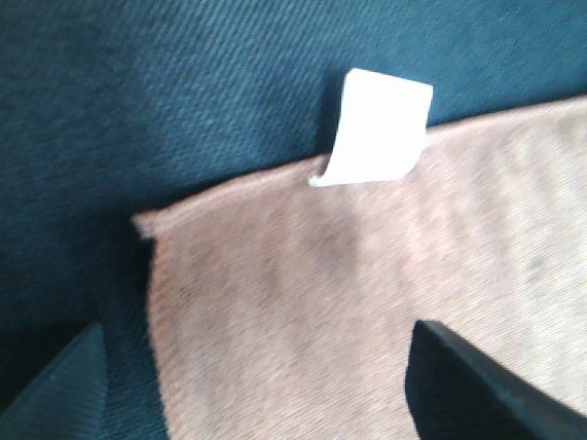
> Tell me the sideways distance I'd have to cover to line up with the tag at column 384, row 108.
Right by 1.4 inches.
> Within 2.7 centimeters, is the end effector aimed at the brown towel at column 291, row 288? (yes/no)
Yes.
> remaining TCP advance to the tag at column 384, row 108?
1.5 inches.
